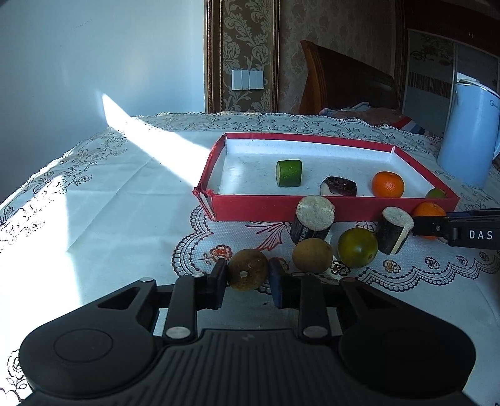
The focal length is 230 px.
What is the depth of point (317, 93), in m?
1.129
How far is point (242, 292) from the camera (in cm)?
15.6
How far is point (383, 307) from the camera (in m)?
0.070
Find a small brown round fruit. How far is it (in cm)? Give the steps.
Position in the image: (247, 267)
Opposite edges: (248, 248), (248, 290)
Span in pixels = 290 - 248 = 42 px
Physical span ≈ 2.7 cm
Depth = focal length · physical span / span in pixels = 230 · 2.7 / 42 = 14.8 cm
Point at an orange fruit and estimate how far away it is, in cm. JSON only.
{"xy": [386, 184], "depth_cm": 24.2}
